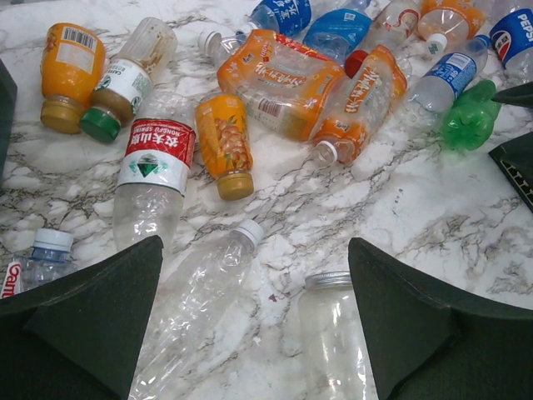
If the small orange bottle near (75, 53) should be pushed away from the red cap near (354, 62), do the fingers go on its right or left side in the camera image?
Right
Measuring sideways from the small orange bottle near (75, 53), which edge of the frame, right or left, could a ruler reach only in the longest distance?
Right
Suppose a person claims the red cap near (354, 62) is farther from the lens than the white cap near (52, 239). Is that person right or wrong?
Right
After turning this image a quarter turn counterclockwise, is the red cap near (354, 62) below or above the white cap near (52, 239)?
Above
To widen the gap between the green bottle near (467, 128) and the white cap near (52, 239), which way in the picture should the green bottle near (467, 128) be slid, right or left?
Right
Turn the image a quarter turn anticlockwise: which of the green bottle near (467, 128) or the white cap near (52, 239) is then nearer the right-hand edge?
The white cap
